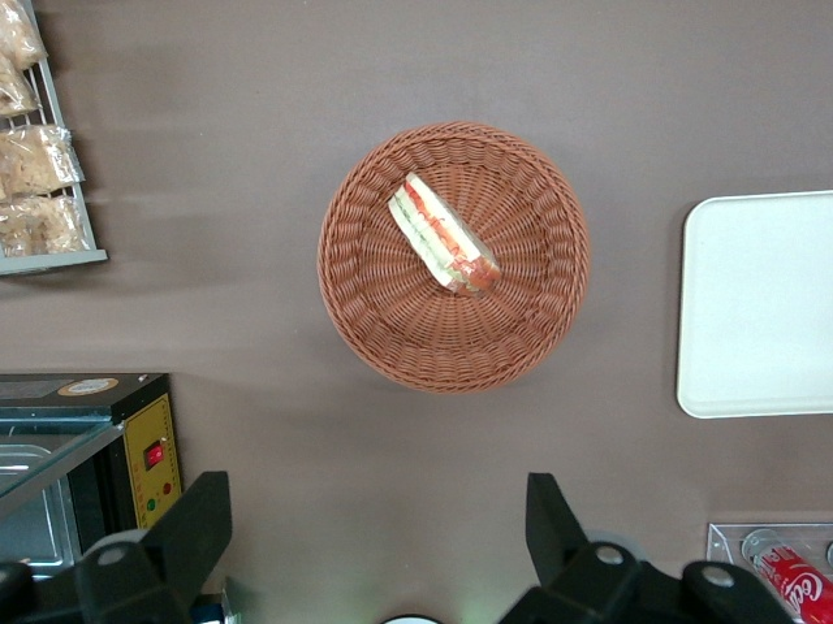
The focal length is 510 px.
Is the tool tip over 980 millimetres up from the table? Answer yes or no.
no
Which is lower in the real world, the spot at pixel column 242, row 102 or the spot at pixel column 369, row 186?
the spot at pixel column 242, row 102
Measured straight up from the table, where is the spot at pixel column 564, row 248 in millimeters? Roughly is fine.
38 millimetres
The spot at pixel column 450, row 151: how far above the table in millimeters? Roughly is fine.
34 millimetres
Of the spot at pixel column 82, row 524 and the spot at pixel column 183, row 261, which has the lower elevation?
the spot at pixel column 183, row 261
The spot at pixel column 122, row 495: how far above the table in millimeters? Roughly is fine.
124 millimetres
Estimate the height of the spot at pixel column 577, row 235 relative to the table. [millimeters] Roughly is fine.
59 millimetres
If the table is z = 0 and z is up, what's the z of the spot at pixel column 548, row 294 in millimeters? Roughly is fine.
27 millimetres
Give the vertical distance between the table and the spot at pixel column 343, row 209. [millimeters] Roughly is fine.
48 millimetres
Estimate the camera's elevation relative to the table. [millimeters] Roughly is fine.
603 millimetres
